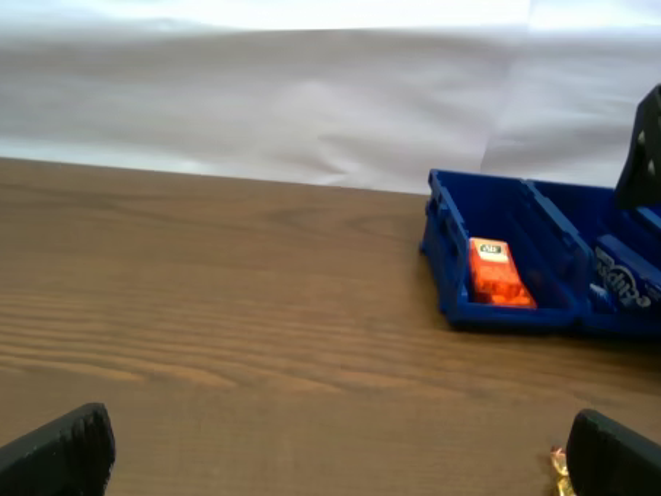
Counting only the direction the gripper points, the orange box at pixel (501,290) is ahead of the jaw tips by 27.7 centimeters.
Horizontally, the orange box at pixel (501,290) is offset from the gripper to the right.
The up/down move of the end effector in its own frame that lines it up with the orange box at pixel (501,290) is 12.0 centimeters down.
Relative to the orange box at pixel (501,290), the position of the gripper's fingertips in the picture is lower.
